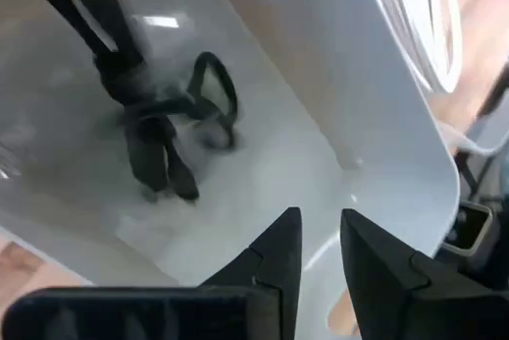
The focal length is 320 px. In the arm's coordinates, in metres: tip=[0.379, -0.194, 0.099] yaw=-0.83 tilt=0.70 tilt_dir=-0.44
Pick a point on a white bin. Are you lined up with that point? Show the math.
White bin: pixel (386, 118)
Spot straight below the gripper: (217, 192)
Error right in the image ≈ 0.067 m
Error up in the image ≈ 0.039 m
Image right, in the arm's axes = (cos(yaw), sin(yaw)) = (cos(-0.83), sin(-0.83)) = (0.675, -0.738)
Image up, in the arm's axes = (-sin(yaw), cos(yaw)) = (0.738, 0.675)
Move = error right · image right + error up · image up = 0.067 · (0.675, -0.738) + 0.039 · (0.738, 0.675) = (0.074, -0.023) m
Goal = tip + move = (0.379, -0.194) + (0.074, -0.023) = (0.453, -0.217) m
Distance to move = √(0.074² + (-0.023)²) = 0.077 m
Lined up (within 0.02 m)? 0.077 ≥ 0.02, so no
